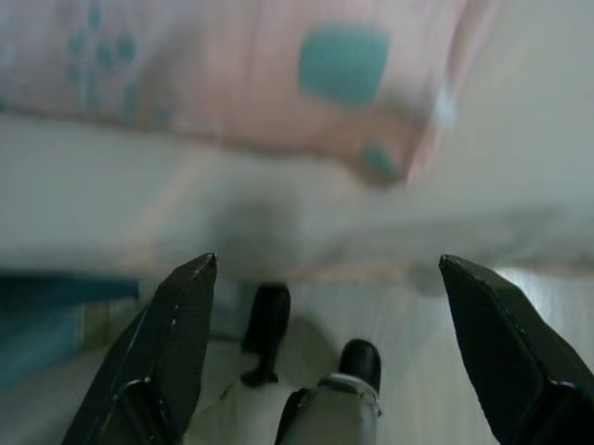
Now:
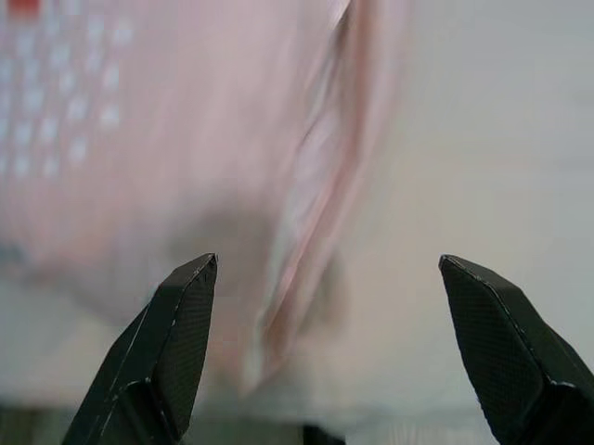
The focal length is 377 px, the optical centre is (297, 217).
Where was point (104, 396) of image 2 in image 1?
on the gripper
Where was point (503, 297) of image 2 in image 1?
on the gripper
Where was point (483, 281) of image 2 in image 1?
on the gripper
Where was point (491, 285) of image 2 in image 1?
on the gripper
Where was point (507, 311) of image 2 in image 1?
on the gripper
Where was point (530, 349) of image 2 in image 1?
on the gripper
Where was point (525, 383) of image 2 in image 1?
on the gripper
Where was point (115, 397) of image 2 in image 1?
on the gripper
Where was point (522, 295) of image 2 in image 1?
on the gripper
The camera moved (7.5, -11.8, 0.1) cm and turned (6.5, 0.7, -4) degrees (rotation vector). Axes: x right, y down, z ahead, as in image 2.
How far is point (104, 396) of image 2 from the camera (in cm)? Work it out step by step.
Same point in image 1: it moves with the camera, so can't triangulate
Estimated depth ≈ 6.4 cm
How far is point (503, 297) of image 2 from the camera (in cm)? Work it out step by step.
Same point in image 1: it moves with the camera, so can't triangulate
Estimated depth ≈ 8.3 cm
